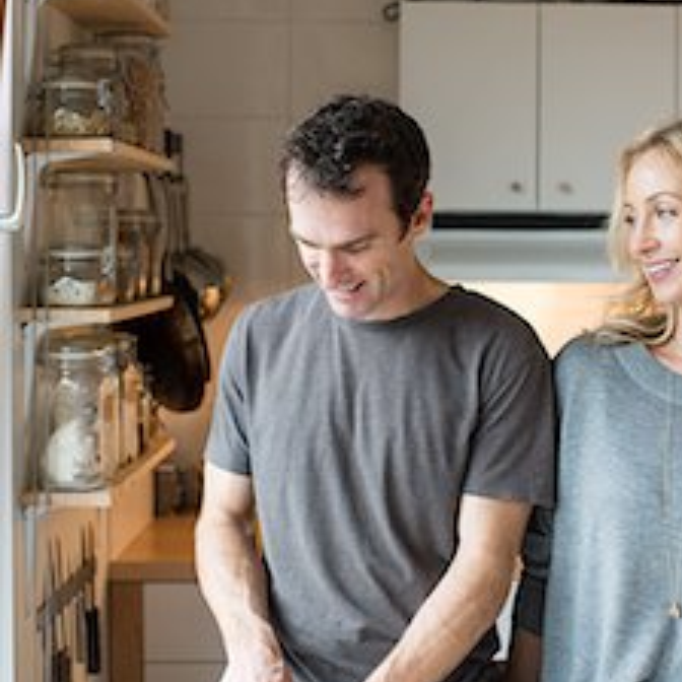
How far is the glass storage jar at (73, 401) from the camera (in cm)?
240.8
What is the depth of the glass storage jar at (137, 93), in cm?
272.9
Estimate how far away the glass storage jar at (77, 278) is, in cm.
242.2
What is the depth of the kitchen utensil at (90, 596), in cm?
282.0
